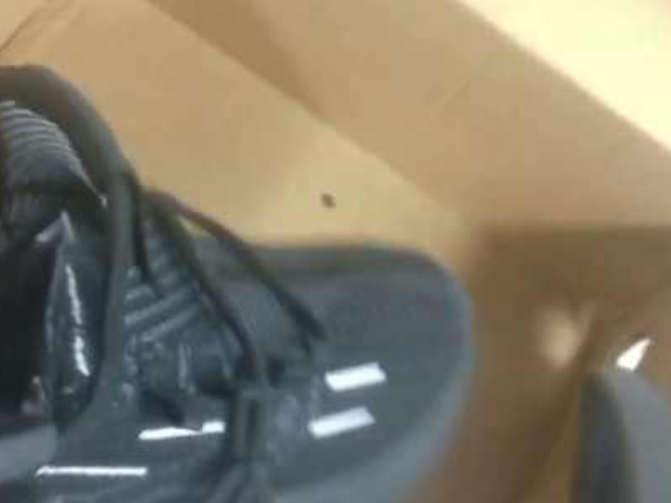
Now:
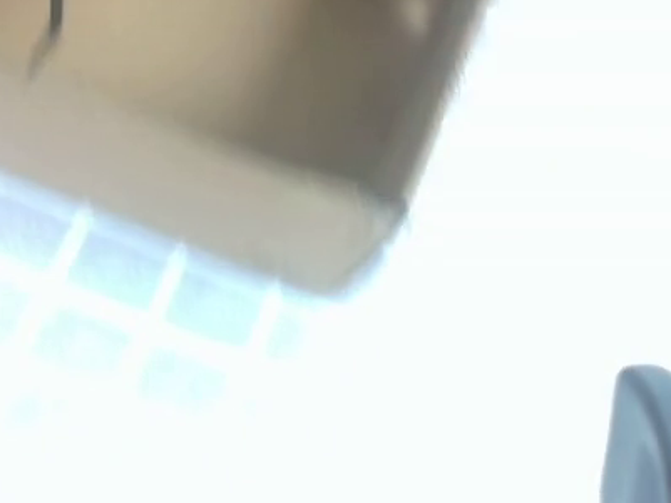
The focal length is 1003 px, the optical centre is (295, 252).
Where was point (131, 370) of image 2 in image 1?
out of view
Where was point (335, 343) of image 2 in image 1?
out of view
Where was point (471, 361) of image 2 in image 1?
out of view
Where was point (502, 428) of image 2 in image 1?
out of view
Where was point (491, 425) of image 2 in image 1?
out of view
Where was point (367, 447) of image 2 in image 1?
out of view
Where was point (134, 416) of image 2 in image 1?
out of view
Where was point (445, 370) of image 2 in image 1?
out of view
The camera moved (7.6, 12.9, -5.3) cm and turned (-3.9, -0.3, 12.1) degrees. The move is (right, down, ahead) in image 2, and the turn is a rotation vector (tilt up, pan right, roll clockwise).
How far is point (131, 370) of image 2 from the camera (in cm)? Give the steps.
Match in image 1: out of view, so can't triangulate
Depth: about 45.0 cm
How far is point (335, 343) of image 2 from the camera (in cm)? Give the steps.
Match in image 1: out of view, so can't triangulate
Depth: about 47.0 cm
